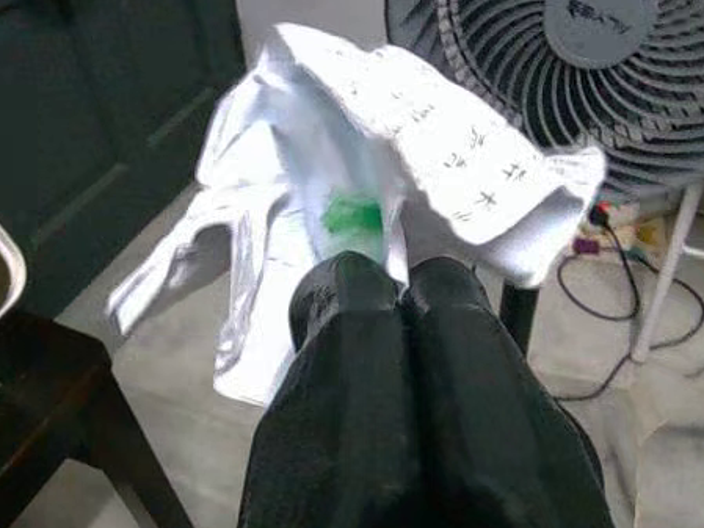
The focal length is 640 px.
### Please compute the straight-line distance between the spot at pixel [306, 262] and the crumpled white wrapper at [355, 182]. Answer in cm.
1.9 centimeters

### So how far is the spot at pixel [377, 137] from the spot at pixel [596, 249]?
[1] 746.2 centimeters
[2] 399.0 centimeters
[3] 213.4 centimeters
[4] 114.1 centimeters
4

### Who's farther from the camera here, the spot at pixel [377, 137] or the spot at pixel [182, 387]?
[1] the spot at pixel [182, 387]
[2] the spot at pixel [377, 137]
1

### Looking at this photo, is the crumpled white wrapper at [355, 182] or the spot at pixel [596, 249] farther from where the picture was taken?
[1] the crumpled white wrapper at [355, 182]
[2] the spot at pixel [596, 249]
2

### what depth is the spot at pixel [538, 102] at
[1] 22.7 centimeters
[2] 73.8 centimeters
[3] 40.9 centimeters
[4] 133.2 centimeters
3

